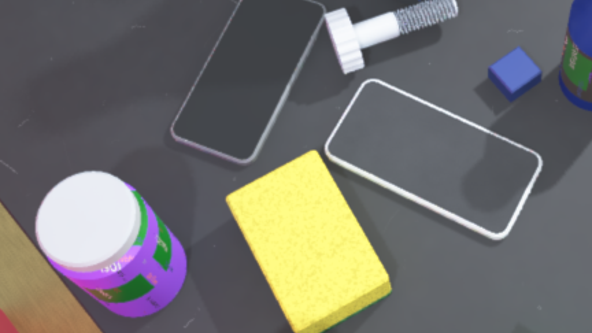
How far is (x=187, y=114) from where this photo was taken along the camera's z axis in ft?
2.571

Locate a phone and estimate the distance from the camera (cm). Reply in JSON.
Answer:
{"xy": [250, 74], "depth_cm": 78.8}

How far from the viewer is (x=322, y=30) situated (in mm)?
803

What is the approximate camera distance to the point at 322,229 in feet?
2.294

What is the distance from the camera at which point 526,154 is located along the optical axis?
0.729 meters

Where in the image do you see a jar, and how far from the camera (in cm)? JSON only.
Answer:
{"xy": [111, 244], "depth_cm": 62.8}

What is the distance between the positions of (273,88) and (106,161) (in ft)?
0.451

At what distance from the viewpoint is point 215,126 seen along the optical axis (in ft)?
2.546

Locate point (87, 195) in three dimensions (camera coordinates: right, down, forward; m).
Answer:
(-0.128, 0.017, 0.643)

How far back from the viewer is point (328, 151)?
75.4 cm

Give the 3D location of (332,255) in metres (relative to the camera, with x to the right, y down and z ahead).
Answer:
(0.025, 0.060, 0.691)

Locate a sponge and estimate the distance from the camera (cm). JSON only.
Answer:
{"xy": [309, 245], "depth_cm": 69.6}

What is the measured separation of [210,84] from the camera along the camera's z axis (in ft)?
2.593

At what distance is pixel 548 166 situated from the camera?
0.731m
